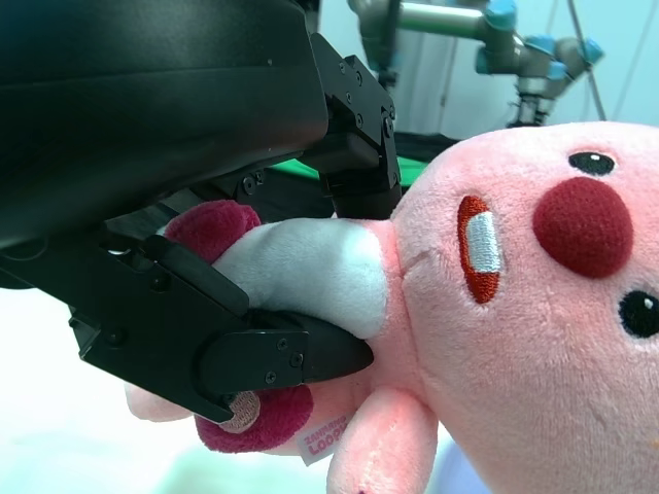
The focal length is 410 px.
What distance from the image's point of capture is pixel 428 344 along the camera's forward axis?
9.5cm

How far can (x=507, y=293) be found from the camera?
84 mm

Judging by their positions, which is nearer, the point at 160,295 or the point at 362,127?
the point at 160,295

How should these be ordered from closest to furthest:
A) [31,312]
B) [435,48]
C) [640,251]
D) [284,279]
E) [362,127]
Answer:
[640,251]
[284,279]
[362,127]
[31,312]
[435,48]

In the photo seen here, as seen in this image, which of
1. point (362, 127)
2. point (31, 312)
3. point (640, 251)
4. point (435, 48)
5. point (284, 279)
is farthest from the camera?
point (435, 48)

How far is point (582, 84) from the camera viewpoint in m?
1.59

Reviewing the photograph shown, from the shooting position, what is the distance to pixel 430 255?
0.09 m

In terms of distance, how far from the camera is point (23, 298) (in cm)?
40.0

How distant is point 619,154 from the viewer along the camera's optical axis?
9.0cm

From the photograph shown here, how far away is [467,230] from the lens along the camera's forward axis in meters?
0.09

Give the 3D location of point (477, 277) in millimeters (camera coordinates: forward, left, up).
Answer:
(88, -31, -7)

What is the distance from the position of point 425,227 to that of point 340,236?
2.2 centimetres

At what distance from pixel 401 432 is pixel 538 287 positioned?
5.1cm

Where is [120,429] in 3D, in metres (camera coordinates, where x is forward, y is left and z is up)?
(0.269, 0.142, -0.122)

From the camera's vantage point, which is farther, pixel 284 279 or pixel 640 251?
pixel 284 279

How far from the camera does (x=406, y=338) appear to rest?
0.10 metres

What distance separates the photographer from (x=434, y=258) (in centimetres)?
9.2

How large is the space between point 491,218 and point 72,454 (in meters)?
0.28

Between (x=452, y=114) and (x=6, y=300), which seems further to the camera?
(x=452, y=114)

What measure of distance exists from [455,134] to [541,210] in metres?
1.91

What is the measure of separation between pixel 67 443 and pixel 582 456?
0.29 m

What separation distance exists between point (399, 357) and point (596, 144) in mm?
69

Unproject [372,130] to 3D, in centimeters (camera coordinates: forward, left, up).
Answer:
(12.9, -1.2, 3.7)
